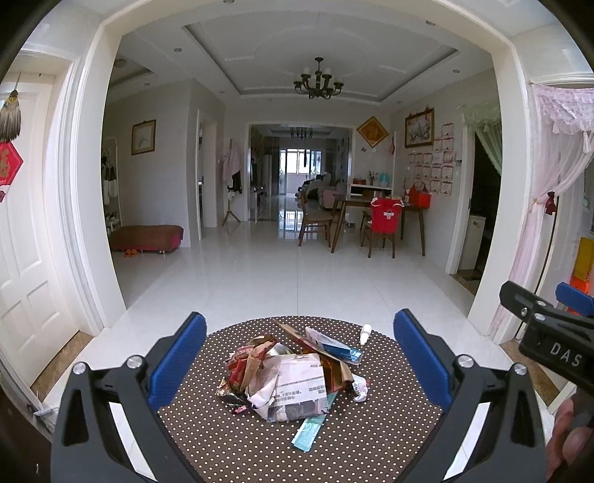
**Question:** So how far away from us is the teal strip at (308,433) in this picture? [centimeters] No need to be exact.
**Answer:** Maybe 27 cm.

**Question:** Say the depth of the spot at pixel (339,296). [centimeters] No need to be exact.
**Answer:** 210 cm, roughly.

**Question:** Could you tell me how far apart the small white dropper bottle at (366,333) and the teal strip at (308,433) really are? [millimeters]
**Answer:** About 281 mm.

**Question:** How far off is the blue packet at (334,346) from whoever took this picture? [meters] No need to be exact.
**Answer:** About 0.40 m.

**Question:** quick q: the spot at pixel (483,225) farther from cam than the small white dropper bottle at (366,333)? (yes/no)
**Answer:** Yes.

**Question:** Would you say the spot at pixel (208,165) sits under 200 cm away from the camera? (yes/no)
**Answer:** No.

